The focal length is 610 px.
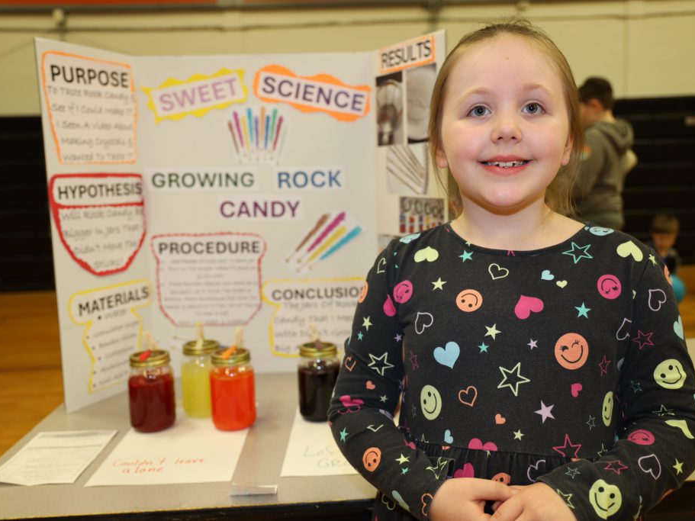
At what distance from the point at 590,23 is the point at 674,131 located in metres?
1.50

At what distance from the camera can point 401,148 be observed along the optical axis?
1.62 meters

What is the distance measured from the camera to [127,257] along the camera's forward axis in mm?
1704

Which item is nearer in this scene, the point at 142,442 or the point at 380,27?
the point at 142,442

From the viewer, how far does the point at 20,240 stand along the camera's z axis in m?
6.75

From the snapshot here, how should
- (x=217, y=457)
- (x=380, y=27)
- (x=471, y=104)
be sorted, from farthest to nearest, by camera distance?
(x=380, y=27) → (x=217, y=457) → (x=471, y=104)

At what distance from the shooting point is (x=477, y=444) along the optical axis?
846 mm

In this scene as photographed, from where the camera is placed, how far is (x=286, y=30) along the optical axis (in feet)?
20.8

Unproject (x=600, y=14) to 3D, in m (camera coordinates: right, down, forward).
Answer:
(2.68, -2.61, 6.43)

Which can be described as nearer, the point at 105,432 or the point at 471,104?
the point at 471,104

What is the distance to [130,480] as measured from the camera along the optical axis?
1191 mm

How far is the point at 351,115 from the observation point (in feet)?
5.69

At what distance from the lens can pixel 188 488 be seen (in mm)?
1149

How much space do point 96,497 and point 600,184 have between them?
2.92 m

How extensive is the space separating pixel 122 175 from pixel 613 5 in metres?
6.34

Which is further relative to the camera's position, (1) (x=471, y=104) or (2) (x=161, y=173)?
(2) (x=161, y=173)

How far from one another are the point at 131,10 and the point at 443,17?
126 inches

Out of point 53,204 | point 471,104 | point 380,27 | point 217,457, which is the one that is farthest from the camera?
point 380,27

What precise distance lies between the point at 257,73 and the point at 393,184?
0.50 m

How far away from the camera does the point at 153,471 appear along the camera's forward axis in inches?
48.5

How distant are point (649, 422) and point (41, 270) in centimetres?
702

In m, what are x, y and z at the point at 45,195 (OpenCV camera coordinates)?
(-3.24, -0.70, 6.64)

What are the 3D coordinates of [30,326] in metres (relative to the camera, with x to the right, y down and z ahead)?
(-2.59, 0.54, 5.07)
